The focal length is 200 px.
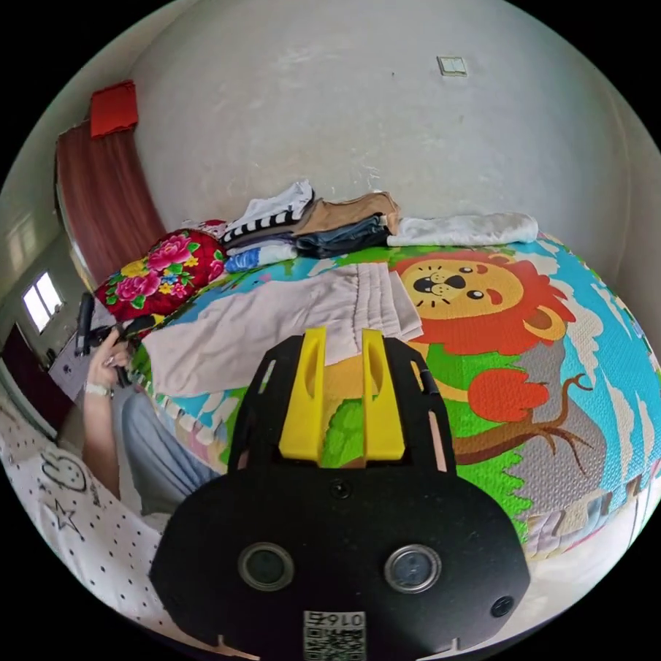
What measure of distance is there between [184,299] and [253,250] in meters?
0.521

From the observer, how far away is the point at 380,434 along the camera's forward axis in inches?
2.48

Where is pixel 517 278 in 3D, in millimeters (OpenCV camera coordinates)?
(510, -143, 409)

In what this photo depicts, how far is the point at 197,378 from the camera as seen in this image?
18.45 inches

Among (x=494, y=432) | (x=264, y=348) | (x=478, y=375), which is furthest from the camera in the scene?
(x=264, y=348)

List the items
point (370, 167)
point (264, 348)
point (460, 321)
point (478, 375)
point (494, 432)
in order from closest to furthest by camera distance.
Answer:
point (494, 432)
point (478, 375)
point (460, 321)
point (264, 348)
point (370, 167)

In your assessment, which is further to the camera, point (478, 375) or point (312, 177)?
point (312, 177)

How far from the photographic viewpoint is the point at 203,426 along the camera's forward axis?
1.206 ft

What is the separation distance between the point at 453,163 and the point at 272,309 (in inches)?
48.40

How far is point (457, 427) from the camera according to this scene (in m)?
0.228

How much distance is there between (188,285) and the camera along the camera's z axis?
1104 mm

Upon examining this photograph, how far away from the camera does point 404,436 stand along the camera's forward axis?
63 millimetres

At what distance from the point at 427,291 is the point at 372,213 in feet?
1.600

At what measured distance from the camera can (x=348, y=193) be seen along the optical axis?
1.130 m

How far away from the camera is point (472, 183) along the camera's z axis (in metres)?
0.822

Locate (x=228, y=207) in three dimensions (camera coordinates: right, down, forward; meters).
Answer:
(-0.857, -1.009, 1.415)

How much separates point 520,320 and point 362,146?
1.219 meters

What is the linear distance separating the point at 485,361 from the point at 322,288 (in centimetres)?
46.6

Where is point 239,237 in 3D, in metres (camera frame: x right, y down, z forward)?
(-0.527, -0.533, 1.048)

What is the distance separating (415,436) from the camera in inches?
2.40

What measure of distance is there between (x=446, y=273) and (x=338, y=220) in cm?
55.6

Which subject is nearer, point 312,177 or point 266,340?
point 266,340

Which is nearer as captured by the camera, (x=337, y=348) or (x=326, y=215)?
(x=337, y=348)
